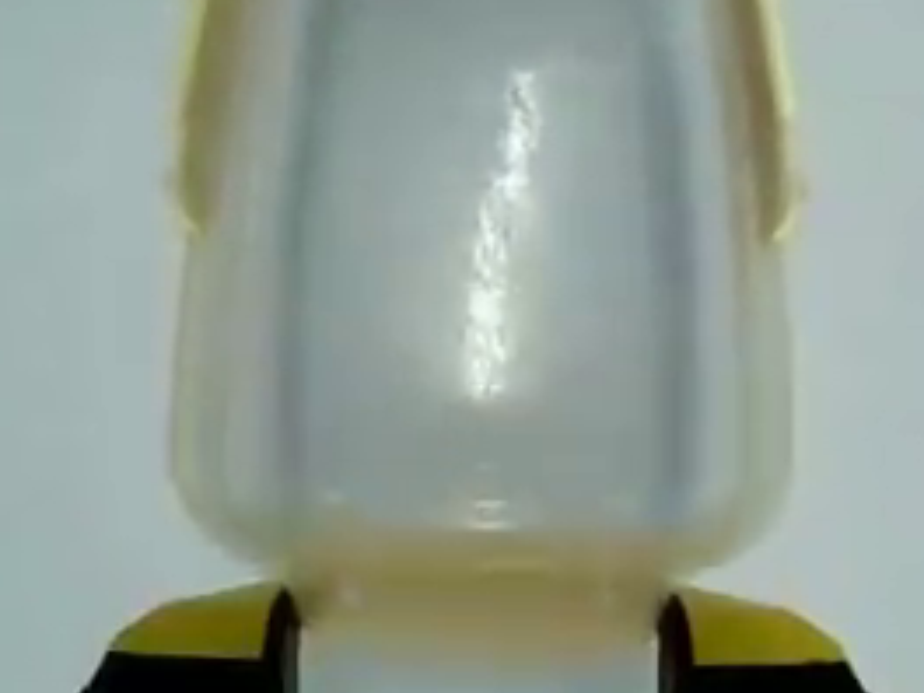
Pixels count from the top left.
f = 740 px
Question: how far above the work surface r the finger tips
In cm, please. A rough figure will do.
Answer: 5cm

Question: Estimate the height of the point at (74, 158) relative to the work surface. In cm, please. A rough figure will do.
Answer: 0cm

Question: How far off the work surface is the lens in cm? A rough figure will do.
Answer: 19cm

